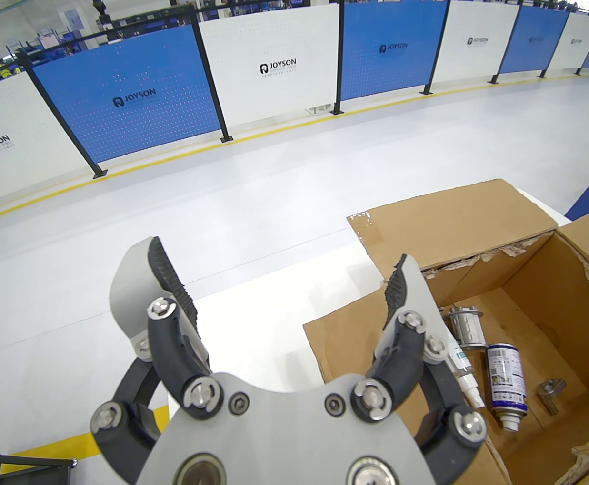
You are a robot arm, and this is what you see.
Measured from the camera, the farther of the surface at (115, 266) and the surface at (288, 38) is the surface at (288, 38).
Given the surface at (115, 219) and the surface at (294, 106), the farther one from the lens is the surface at (294, 106).
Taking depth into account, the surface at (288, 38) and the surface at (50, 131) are 2.52m apart.
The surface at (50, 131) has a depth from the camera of 1.95m.
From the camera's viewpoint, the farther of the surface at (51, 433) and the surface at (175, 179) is the surface at (175, 179).
